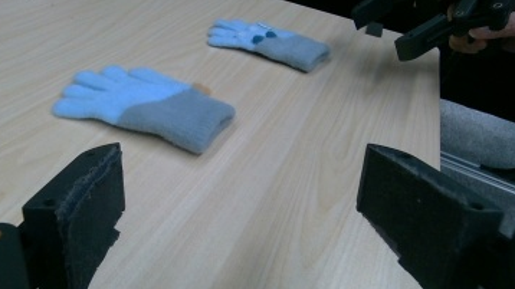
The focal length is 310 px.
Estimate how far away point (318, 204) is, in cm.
19.7
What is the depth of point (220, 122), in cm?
22.9
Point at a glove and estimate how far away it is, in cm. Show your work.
Pixel: (138, 101)
Opposite edges: (72, 84), (227, 125)
Size in the image = sqrt((227 - 72)^2 + (125 - 84)^2) = 160 px
Actual size: about 13.1 cm
Depth = focal length * actual size / size in the image = 310 * 13.1 / 160 = 25.4 cm
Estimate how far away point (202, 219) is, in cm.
18.2
